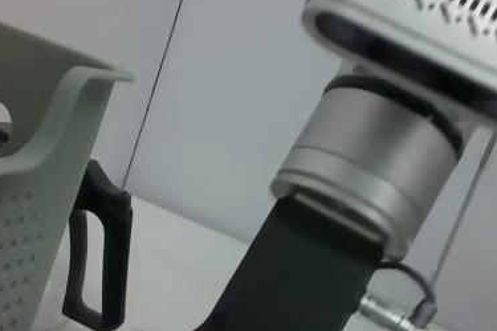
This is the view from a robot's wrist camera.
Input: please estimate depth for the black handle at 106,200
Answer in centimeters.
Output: Around 49.9 centimeters
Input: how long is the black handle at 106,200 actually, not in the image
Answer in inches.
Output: Around 4.0 inches
